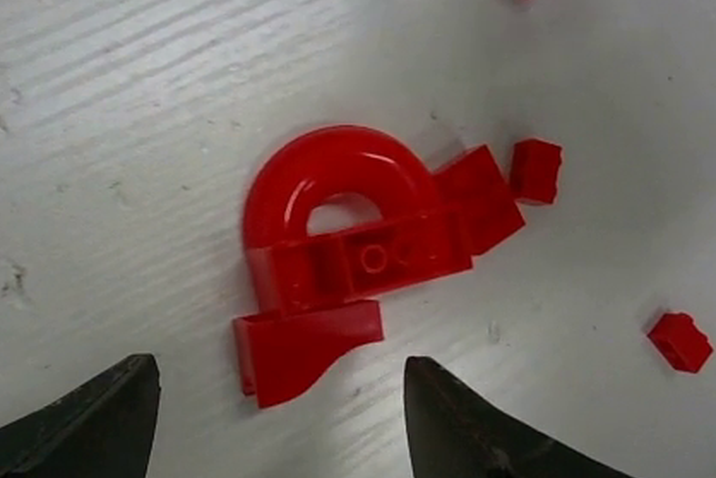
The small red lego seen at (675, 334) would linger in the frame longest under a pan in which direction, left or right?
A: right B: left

A

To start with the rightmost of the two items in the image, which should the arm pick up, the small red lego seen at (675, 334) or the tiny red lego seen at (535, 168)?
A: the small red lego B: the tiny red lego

A

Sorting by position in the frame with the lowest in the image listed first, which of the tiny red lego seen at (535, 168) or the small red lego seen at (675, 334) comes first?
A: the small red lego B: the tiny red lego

A

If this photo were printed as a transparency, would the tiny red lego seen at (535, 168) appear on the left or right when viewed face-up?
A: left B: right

B

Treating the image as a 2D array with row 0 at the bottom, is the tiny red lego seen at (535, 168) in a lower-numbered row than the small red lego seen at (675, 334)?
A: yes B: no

B

